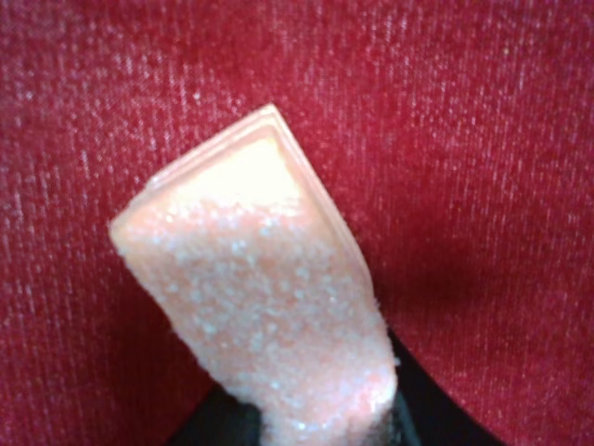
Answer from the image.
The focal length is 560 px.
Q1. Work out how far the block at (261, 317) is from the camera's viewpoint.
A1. The depth is 8.4 cm.

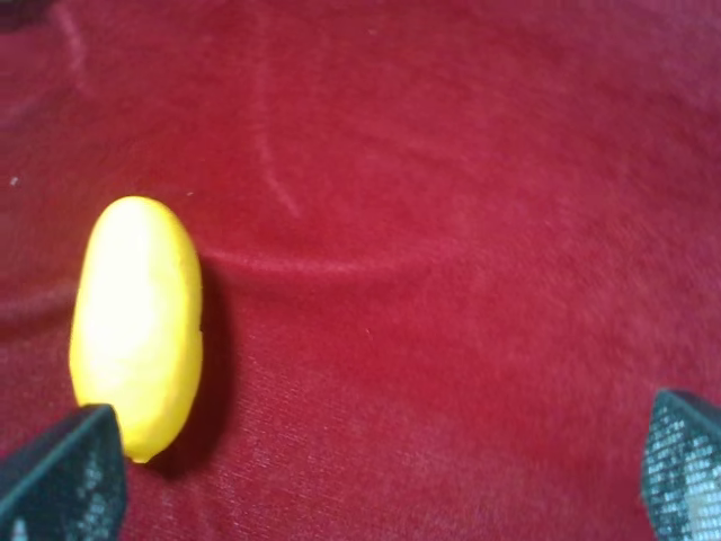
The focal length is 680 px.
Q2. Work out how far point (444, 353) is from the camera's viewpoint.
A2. The depth is 38.0 cm.

